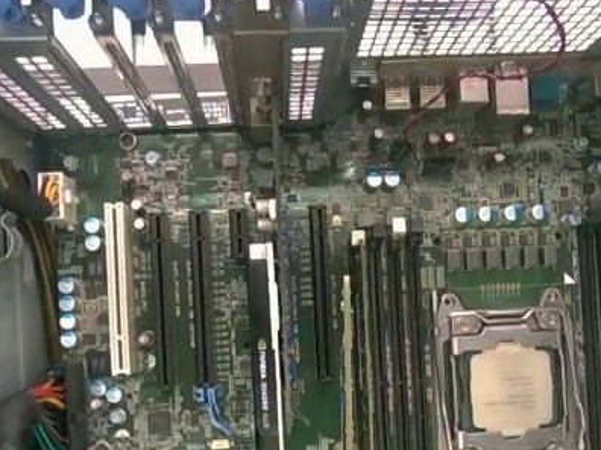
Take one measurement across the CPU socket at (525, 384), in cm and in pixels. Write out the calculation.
True span ~ 7.7 cm
Endpoints: (434, 392), (576, 381)
Span in the image = sqrt((576 - 434)**2 + (392 - 381)**2) = 142 px
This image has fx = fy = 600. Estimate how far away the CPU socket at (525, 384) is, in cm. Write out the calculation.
Depth = focal length * true span / span in the image = 600 * 7.7 / 142 = 32.5 cm
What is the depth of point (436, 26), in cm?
25.3
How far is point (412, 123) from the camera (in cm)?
31.7
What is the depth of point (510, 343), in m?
0.315
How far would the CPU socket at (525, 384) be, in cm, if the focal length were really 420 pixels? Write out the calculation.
Depth = focal length * true span / span in the image = 420 * 7.7 / 142 = 22.8 cm
